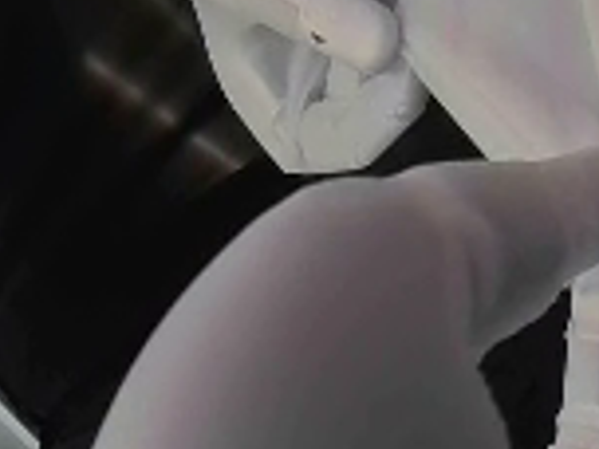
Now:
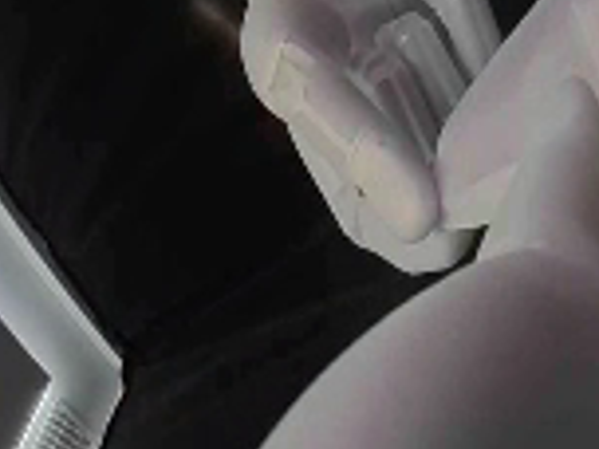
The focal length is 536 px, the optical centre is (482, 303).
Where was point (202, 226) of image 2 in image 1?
[110, 287]
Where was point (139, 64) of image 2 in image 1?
[36, 124]
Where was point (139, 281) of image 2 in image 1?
[49, 354]
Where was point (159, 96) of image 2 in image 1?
[57, 155]
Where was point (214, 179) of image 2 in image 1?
[119, 235]
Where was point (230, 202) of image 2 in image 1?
[136, 258]
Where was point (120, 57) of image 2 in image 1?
[15, 118]
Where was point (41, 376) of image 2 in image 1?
out of view
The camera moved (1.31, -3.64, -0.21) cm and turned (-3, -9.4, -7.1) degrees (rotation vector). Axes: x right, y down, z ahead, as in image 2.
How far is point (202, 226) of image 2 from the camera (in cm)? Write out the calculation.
Same point in image 1: (110, 287)
Lens distortion: too large to triangulate
Estimated depth ≈ 122.1 cm
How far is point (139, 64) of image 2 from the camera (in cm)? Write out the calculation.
Same point in image 1: (36, 124)
Lens distortion: too large to triangulate
Estimated depth ≈ 101.3 cm
